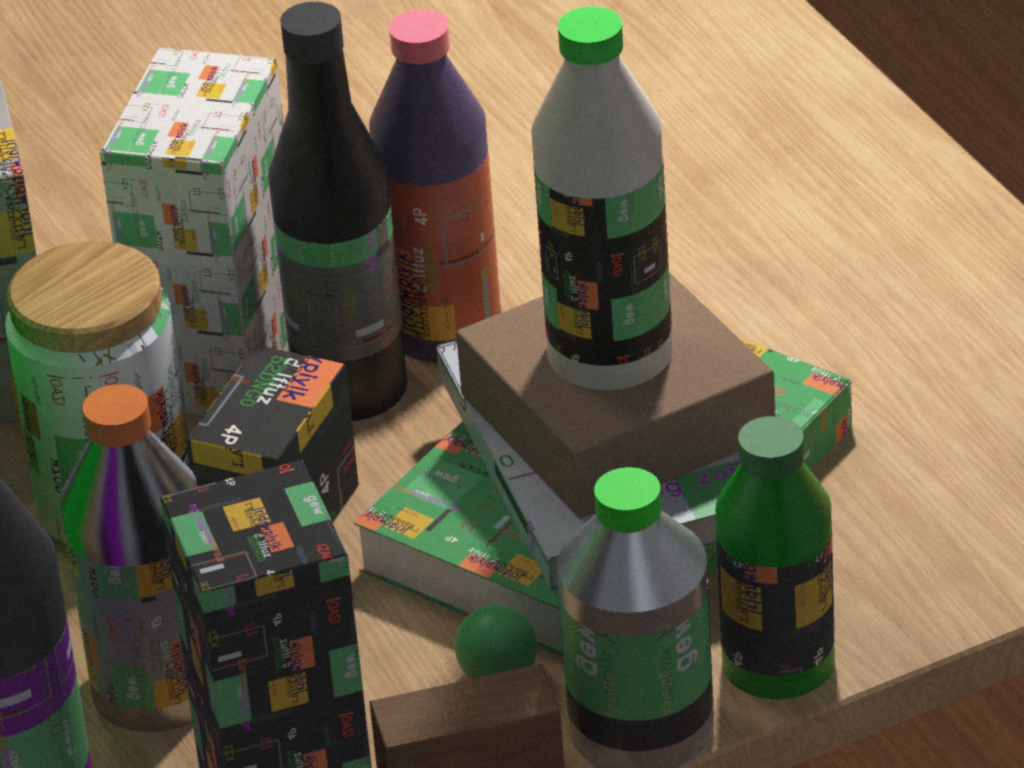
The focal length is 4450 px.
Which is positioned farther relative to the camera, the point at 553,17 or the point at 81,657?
the point at 553,17

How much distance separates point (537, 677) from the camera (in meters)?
2.060

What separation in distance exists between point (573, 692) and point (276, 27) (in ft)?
2.133

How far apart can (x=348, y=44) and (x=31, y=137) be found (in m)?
0.194

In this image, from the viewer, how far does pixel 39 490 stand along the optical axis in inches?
87.63

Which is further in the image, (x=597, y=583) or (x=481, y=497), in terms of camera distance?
(x=481, y=497)

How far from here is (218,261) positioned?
2.247 meters

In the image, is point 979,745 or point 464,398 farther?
point 979,745

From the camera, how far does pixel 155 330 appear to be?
2170 millimetres

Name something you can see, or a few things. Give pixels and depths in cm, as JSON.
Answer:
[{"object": "bottle", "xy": [601, 213], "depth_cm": 209.6}]

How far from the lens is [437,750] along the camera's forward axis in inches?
80.22

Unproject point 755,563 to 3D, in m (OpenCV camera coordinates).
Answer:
(0.113, 0.083, 2.069)

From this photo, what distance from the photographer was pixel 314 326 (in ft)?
7.447

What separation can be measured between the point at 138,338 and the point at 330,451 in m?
0.121

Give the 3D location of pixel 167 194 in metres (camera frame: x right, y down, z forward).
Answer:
(-0.173, -0.095, 2.228)

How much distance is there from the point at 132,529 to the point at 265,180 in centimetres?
29.1

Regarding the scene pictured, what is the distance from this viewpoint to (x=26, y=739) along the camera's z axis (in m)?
1.965

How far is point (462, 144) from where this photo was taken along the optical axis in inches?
88.95
